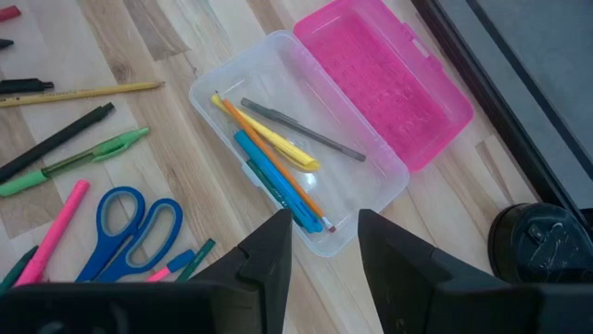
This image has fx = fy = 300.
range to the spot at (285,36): 328 mm
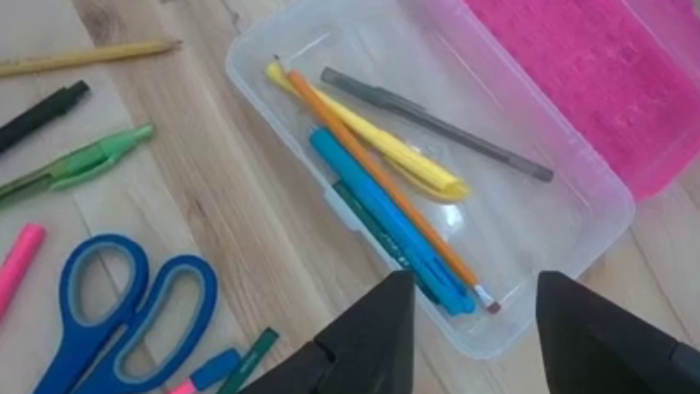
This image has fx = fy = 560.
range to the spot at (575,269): 305 mm
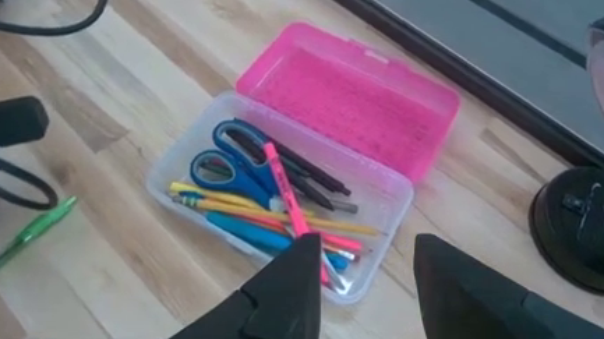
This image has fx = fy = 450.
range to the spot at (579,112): 1681 mm
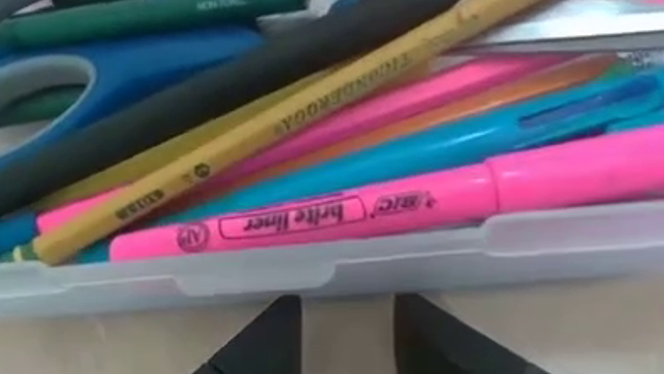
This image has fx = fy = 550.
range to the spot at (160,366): 115 mm
